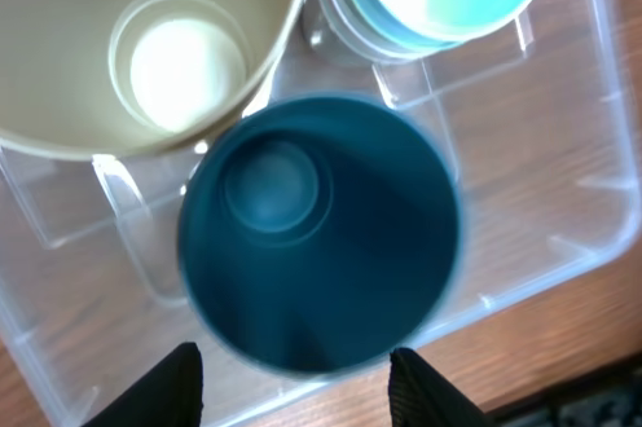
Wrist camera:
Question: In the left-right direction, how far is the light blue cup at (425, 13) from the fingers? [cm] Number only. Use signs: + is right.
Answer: +4.7

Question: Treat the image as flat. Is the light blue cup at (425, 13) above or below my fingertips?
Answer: Above.

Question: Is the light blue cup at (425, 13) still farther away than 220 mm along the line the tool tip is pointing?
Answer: No.

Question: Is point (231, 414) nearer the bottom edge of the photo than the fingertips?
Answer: Yes.

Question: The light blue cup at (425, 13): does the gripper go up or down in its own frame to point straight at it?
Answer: up

